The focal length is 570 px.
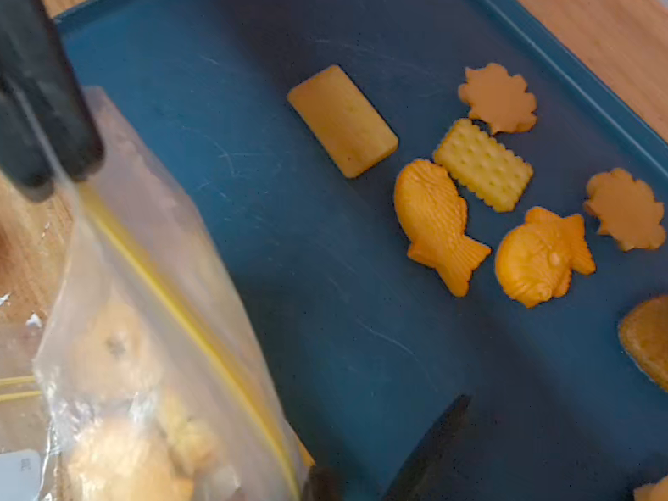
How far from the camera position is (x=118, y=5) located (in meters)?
0.299

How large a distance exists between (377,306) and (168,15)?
0.621 ft

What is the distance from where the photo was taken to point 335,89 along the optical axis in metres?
0.304

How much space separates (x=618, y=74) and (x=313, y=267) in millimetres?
245

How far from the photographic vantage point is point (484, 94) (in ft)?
1.039

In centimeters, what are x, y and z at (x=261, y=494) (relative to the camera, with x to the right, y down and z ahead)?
(-1.1, 3.3, 8.8)

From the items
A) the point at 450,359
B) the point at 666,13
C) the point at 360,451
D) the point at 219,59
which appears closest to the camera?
the point at 360,451

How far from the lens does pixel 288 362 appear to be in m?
0.259

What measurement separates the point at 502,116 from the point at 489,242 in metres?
0.067

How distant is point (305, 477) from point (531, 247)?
0.713 ft

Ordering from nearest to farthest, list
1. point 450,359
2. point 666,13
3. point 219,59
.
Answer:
point 450,359, point 219,59, point 666,13

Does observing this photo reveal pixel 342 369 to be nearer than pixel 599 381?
Yes

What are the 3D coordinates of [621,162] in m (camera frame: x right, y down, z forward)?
(0.166, -0.050, 0.339)

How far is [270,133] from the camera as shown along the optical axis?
0.294 m

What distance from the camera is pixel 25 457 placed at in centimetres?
22.7

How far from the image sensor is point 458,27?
348 millimetres

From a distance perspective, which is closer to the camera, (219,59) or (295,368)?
(295,368)

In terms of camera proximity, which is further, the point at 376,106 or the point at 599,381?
the point at 376,106

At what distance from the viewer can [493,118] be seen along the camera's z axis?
0.312 metres

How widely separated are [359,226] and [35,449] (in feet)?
0.544

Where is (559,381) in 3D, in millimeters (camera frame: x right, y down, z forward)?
(105, 55, 284)

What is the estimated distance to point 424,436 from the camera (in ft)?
0.842

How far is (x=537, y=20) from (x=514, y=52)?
0.080ft
